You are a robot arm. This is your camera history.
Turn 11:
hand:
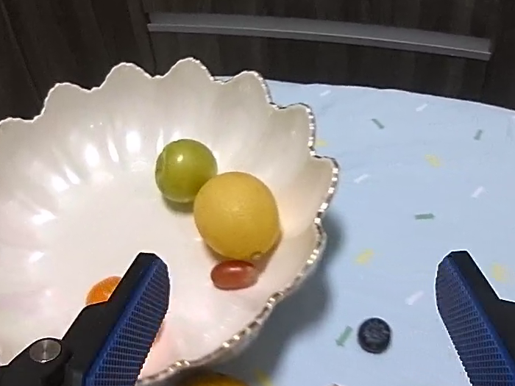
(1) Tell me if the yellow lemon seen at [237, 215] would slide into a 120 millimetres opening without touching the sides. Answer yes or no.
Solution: Yes.
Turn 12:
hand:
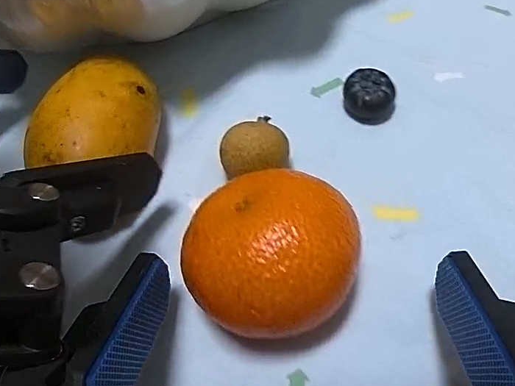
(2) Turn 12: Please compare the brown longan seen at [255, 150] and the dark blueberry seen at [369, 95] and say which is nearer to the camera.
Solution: Of the brown longan seen at [255, 150] and the dark blueberry seen at [369, 95], the lower depth value goes to the brown longan.
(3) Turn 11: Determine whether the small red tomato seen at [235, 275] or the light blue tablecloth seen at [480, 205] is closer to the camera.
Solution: Comparing the small red tomato seen at [235, 275] and the light blue tablecloth seen at [480, 205], the smaller distance from the camera belongs to the small red tomato.
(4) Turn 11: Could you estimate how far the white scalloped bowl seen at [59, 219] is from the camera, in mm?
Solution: In camera coordinates, the white scalloped bowl seen at [59, 219] has a depth of 328 millimetres.
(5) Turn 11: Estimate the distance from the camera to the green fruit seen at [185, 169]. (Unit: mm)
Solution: The camera is separated from the green fruit seen at [185, 169] by 313 millimetres.
